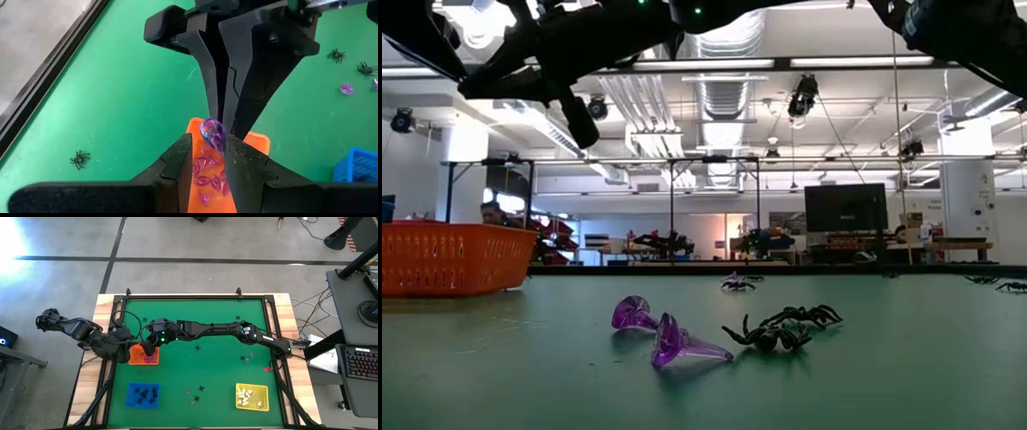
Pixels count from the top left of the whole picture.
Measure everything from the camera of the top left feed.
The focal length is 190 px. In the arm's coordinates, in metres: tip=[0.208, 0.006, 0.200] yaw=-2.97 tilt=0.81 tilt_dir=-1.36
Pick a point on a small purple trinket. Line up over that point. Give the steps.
Small purple trinket: pixel (211, 131)
Going straight down, the gripper lands at: (204, 179)
Error right in the image ~ 0.003 m
Error up in the image ~ 0.009 m
Image right, in the arm's axes = (cos(yaw), sin(yaw)) = (cos(-2.97), sin(-2.97)) = (-0.985, -0.171)
Image up, in the arm's axes = (-sin(yaw), cos(yaw)) = (0.171, -0.985)
Move = error right * image right + error up * image up = 0.003 * (-0.985, -0.171) + 0.009 * (0.171, -0.985) = (-0.001, -0.009) m
New position = tip + move = (0.208, 0.006) + (-0.001, -0.009) = (0.207, -0.003) m
Distance to move = sqrt((-0.001)**2 + (-0.009)**2) = 0.009 m
Lined up before moving (within 0.02 m)? 0.009 < 0.02, so yes
